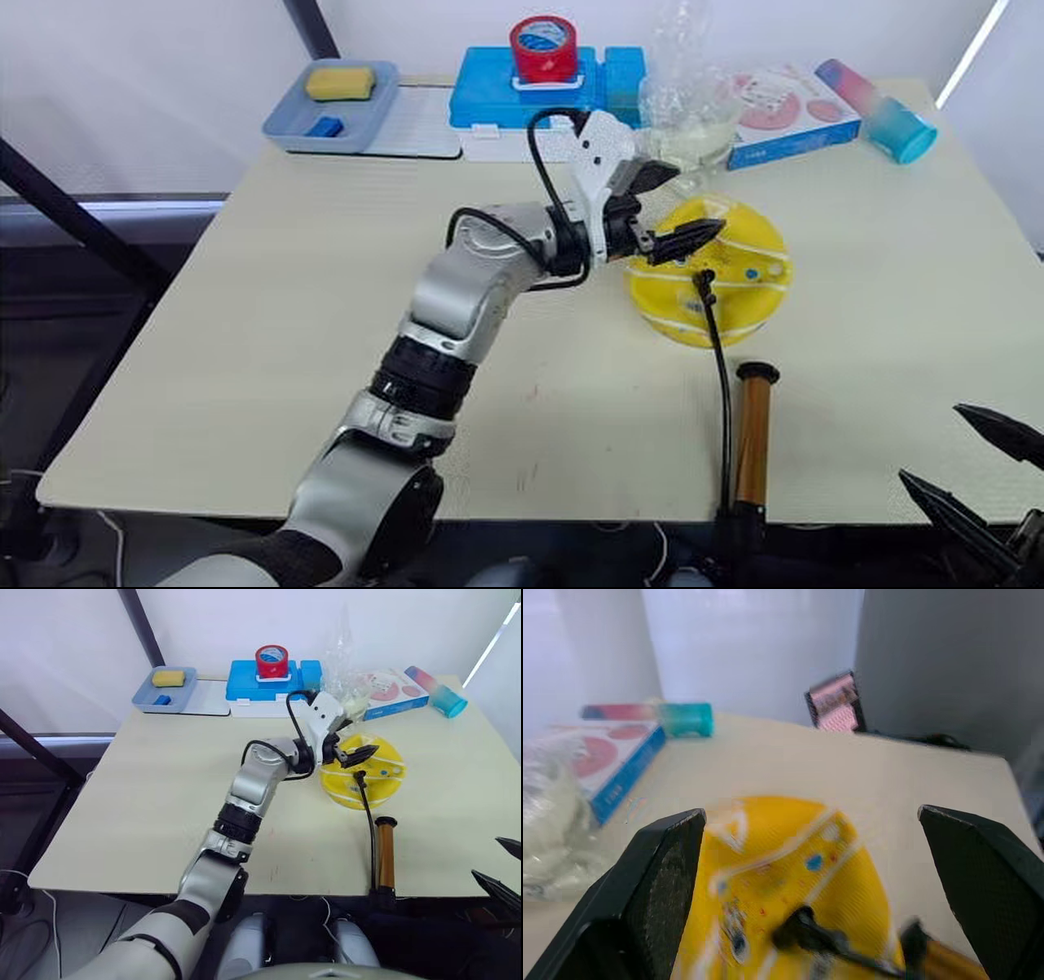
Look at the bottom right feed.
The spot at (x=664, y=952) is less than 10 centimeters from camera, true? Answer yes or no.

Yes.

Taking the spot at (x=984, y=856) as the reference, how far behind it is the spot at (x=587, y=826) in depth in centimeters?

25.0 centimeters.

i need the depth for the spot at (x=857, y=899)
Measure in centimeters.

21.6 centimeters.

